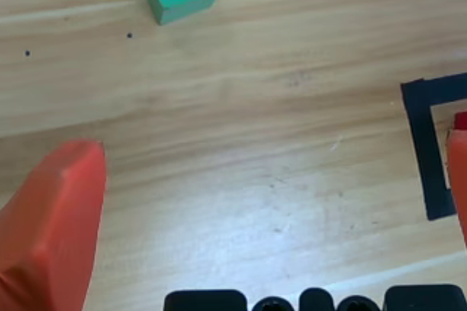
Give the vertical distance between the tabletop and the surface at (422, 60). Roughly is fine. 0 centimetres
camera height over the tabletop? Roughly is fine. 39 centimetres
